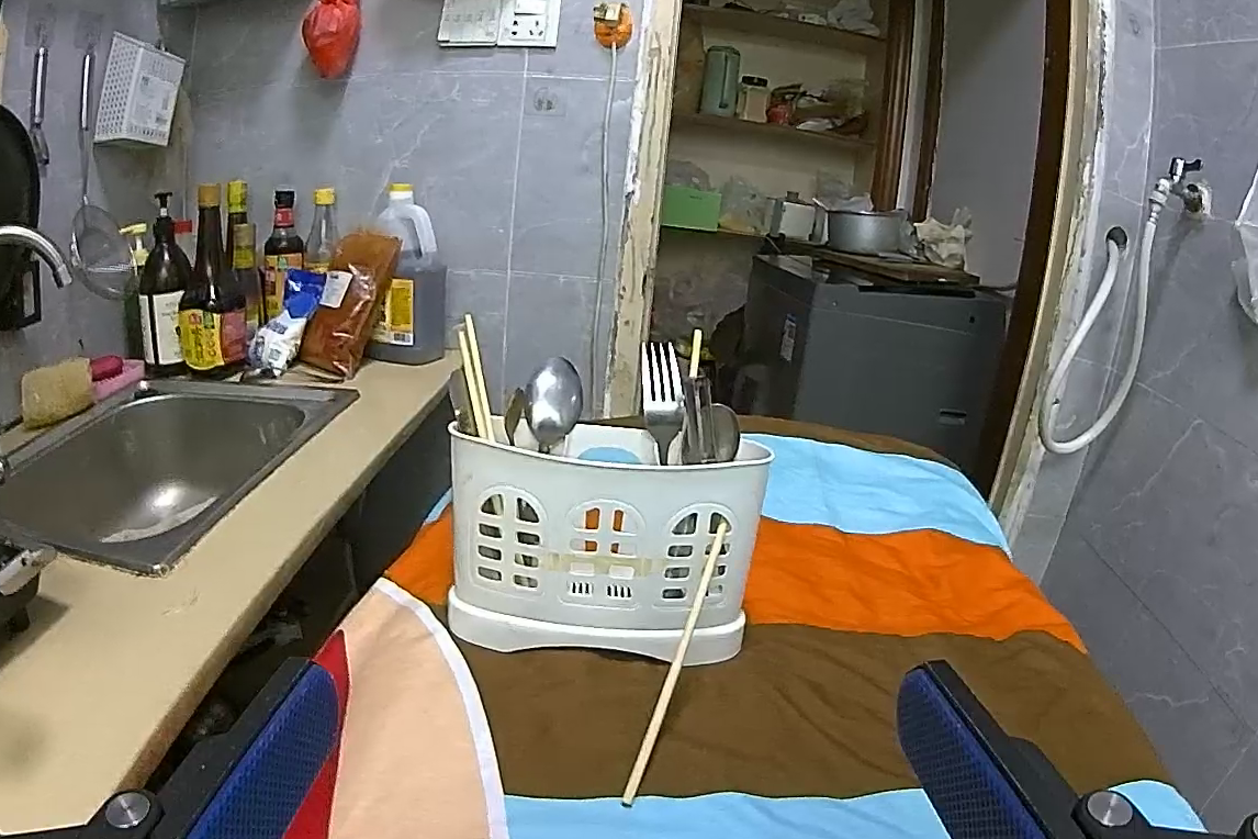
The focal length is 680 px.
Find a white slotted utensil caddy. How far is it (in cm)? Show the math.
Location: (564, 548)
Opposite edges: (453, 530), (751, 551)
Apparent size = √((751 − 453)² + (551 − 530)²) = 299 px
Real size ≈ 17.5 cm
Depth = focal length × real size / apparent size = 680 × 17.5 / 299 = 39.8 cm
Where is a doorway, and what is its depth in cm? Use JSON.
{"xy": [943, 150], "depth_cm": 170.9}
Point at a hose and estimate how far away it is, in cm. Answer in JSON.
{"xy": [1150, 221], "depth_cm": 70.6}
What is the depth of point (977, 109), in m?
1.453
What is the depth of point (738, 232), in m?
2.081
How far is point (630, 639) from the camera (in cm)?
39.3
